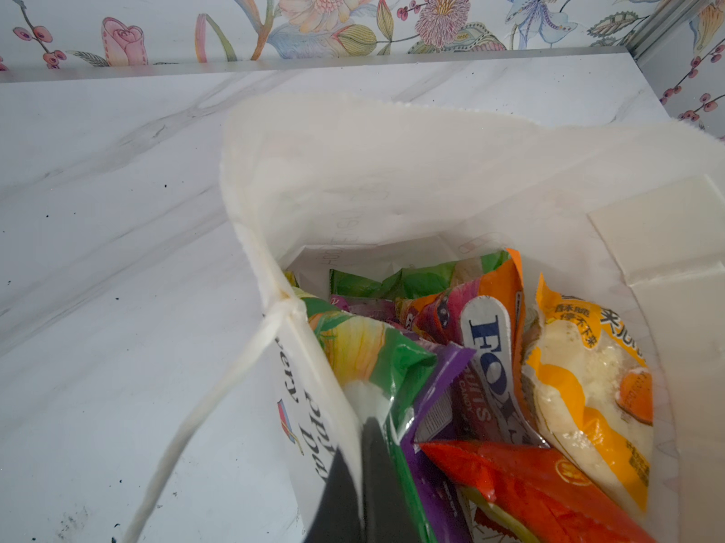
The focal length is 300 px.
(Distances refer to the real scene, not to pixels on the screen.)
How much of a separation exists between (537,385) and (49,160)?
1.605 ft

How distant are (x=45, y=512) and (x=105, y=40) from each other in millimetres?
471

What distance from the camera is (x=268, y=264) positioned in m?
0.077

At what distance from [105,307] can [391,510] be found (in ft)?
1.143

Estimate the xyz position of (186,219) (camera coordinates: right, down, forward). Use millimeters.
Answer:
(-196, -55, 336)

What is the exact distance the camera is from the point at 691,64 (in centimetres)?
56.6

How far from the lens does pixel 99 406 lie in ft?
0.901

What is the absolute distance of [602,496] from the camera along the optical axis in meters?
0.113

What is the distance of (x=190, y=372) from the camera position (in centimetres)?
29.5

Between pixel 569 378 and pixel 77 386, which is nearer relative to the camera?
pixel 569 378

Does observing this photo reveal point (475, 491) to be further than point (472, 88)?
No

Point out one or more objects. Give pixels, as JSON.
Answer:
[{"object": "cord handle", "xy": [195, 426]}]

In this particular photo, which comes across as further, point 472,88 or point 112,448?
point 472,88

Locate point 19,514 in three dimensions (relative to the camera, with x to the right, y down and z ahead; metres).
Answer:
(-0.273, 0.181, 0.246)

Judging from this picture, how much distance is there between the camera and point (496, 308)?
0.147m

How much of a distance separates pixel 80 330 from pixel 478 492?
35.5cm

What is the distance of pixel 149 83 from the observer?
1.242 ft

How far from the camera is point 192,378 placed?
0.964 feet
